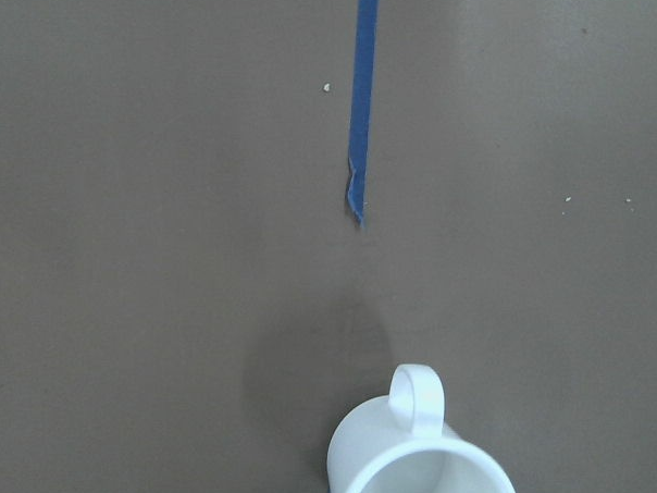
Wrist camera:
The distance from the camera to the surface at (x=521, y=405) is 0.279 meters.
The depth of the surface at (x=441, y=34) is 0.260 meters.
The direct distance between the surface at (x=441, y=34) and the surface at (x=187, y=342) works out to 0.204 meters.
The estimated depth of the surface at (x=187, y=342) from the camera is 0.255 meters.
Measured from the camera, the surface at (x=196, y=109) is 0.248 meters away.
